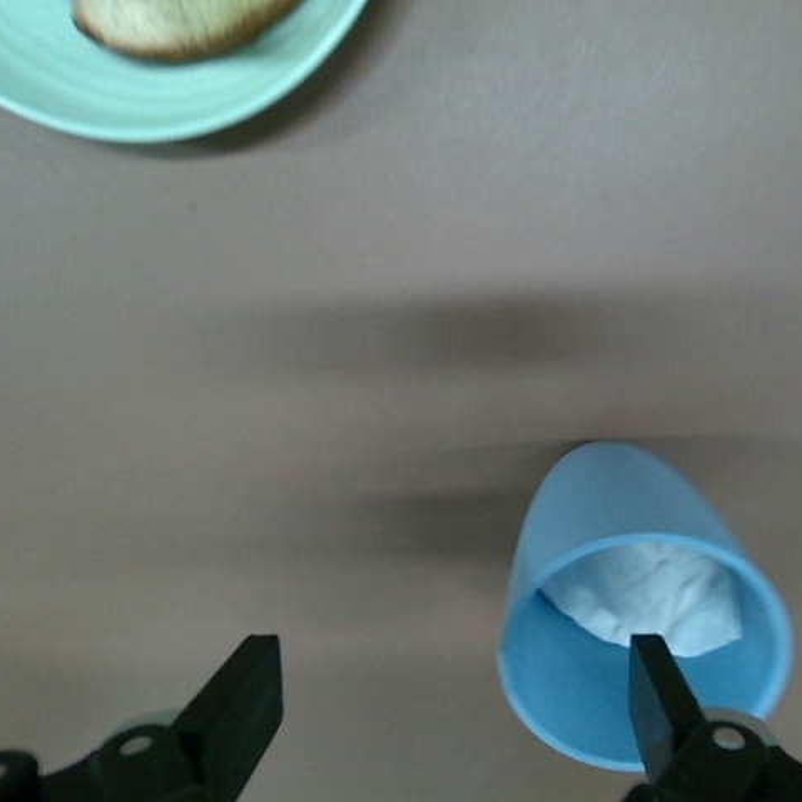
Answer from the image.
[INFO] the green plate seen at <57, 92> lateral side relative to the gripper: left
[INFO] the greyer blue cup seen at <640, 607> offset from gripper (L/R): right 6.2 centimeters
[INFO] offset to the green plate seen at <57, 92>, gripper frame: left 14.2 centimeters; up 16.6 centimeters; forward 7.2 centimeters
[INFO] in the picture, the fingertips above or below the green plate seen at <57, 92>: below
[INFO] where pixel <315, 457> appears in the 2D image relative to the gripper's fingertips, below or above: above
